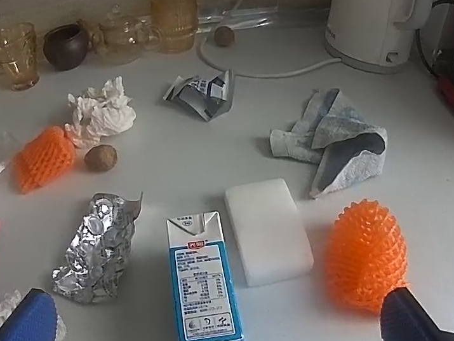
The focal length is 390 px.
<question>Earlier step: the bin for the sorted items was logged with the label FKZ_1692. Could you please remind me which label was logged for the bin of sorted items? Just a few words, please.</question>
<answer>FKZ_1692</answer>
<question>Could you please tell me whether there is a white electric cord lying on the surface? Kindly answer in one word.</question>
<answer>Yes</answer>
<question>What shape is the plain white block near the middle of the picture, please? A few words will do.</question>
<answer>Rectangular with rounded corners</answer>
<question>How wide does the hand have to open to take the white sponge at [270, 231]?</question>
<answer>Approx. 6.5 centimeters</answer>
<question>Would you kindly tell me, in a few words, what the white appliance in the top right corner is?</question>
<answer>An electric kettle</answer>
